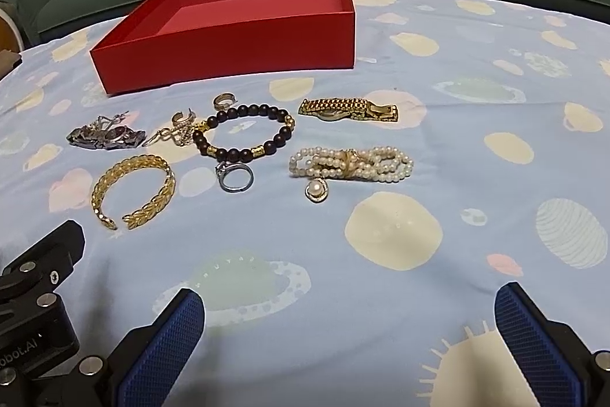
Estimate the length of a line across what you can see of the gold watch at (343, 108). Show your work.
Actual span ≈ 6.8 cm
Endpoints: (299, 108), (398, 110)
Span in pixels = √((398 - 299)² + (110 - 108)²) = 99 px
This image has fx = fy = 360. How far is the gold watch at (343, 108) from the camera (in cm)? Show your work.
Depth = focal length × actual span / span in pixels = 360 × 6.8 / 99 = 24.7 cm
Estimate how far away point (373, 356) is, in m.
0.130
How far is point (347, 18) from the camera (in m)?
0.254
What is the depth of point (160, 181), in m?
0.201
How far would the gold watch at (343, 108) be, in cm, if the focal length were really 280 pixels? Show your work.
Depth = focal length × actual span / span in pixels = 280 × 6.8 / 99 = 19.2 cm
